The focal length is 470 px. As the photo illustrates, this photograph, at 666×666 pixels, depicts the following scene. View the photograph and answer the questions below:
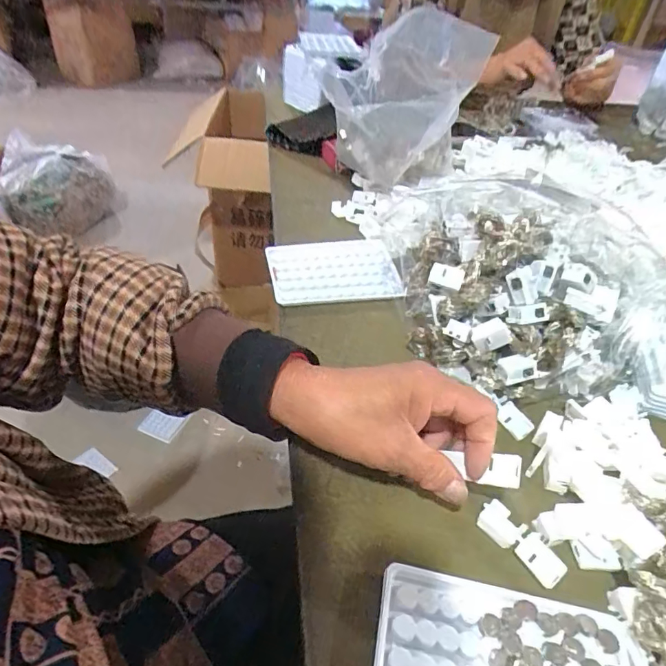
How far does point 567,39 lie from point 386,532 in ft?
3.772

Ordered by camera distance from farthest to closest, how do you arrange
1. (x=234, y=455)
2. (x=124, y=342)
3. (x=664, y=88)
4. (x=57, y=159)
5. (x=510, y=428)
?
(x=57, y=159) → (x=234, y=455) → (x=664, y=88) → (x=510, y=428) → (x=124, y=342)

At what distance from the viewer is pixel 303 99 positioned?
2.651 feet

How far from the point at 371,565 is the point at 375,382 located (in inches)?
4.33

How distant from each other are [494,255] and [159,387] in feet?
0.917

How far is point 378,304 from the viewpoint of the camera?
461 millimetres

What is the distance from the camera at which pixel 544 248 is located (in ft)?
1.243

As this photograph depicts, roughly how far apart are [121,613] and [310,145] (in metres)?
0.609

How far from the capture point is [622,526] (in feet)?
0.947

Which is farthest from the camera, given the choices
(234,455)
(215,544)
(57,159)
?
(57,159)

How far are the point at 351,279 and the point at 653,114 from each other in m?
0.837

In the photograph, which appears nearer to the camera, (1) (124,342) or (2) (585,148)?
(1) (124,342)

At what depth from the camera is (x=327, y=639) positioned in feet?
0.835

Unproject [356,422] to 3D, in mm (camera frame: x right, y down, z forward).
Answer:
(13, 51, 271)

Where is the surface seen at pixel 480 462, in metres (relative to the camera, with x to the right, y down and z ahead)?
(0.090, 0.079, 0.290)

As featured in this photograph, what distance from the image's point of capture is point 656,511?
298mm

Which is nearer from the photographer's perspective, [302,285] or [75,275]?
[75,275]

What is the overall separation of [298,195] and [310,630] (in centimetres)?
48.5

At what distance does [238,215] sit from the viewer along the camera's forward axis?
4.313ft

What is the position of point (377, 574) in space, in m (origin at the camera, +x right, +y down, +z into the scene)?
(0.026, 0.142, 0.279)

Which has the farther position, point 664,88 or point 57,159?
point 57,159

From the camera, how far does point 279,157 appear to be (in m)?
0.716

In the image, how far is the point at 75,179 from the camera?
5.458 ft
